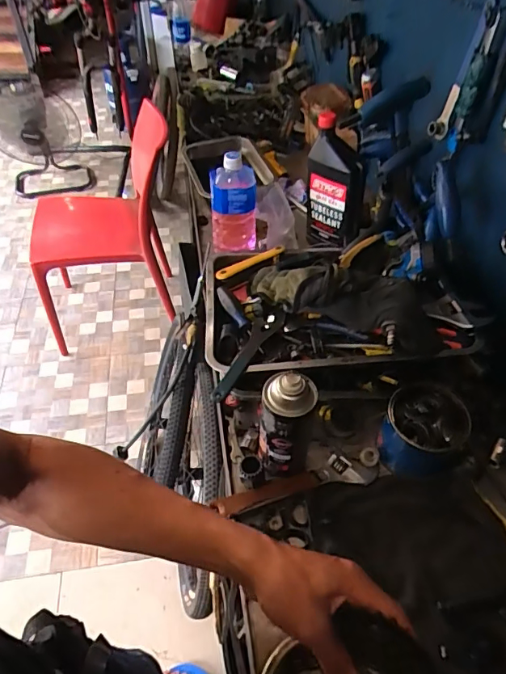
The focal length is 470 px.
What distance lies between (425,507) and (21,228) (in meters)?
2.355

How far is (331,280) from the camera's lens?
25.19 inches

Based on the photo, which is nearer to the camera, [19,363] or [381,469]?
[381,469]

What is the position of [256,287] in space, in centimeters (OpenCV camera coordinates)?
(0.6, -8.2, 77.6)

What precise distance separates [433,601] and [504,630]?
76mm

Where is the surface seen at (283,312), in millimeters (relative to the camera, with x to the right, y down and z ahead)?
(46, -37, 710)

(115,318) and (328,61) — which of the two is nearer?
(328,61)

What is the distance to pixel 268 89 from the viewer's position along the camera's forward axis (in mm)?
1459

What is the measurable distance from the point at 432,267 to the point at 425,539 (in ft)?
1.221

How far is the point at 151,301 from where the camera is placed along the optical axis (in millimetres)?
2061

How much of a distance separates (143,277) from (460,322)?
64.42 inches

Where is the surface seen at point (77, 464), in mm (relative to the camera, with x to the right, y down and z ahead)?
(-156, 113, 418)

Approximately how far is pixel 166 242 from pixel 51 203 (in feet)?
2.230

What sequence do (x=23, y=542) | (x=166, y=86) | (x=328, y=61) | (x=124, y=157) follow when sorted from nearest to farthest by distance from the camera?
(x=328, y=61) < (x=23, y=542) < (x=166, y=86) < (x=124, y=157)

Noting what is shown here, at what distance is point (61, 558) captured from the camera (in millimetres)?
1376

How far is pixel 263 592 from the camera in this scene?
37.4cm

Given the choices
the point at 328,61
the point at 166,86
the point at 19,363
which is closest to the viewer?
the point at 328,61

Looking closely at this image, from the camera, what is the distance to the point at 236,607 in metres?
0.579

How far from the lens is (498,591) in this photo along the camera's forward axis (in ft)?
1.790

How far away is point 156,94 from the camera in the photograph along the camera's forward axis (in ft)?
8.033

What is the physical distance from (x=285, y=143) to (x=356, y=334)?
781mm

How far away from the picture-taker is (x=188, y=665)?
117.8cm

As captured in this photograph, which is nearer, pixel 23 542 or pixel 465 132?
pixel 465 132
